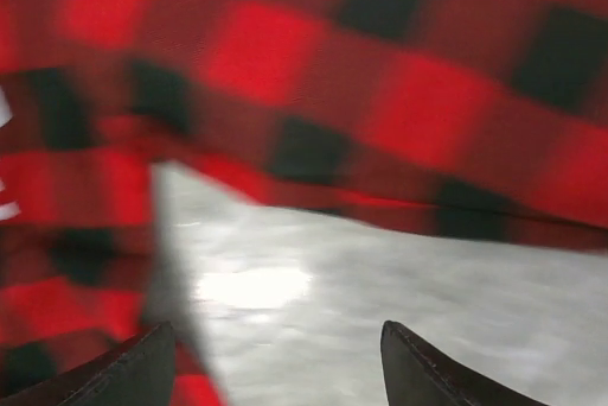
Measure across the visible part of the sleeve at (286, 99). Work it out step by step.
Actual size ≈ 18.1 cm
Endpoints: (134, 88), (568, 122)
Size in the image = √((568 - 134)² + (122 - 88)²) = 435 px
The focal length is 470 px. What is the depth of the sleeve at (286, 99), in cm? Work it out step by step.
Distance = focal length · actual size / size in the image = 470 · 18.1 / 435 = 19.6 cm
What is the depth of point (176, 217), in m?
0.236
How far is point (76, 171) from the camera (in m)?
0.230
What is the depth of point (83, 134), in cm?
22.2
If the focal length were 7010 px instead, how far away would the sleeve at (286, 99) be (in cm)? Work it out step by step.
Distance = focal length · actual size / size in the image = 7010 · 18.1 / 435 = 291.7 cm
